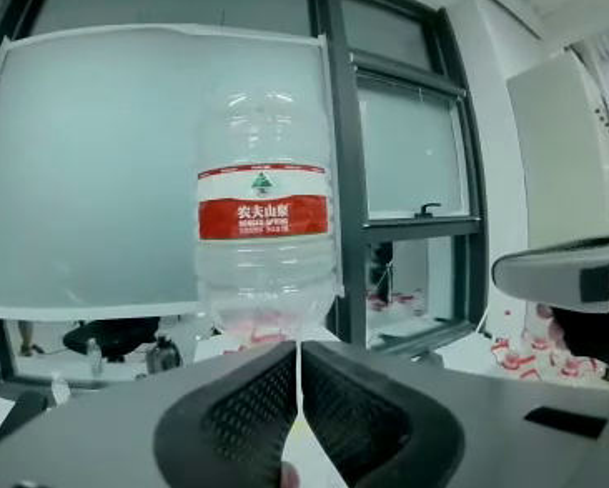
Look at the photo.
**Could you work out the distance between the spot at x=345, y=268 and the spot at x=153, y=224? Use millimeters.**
758

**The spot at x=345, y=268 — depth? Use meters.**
1.019

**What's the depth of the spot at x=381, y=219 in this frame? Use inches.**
42.4

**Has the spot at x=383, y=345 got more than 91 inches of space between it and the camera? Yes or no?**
no

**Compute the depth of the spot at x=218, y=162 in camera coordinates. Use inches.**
12.6

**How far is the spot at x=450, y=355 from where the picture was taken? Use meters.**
1.158

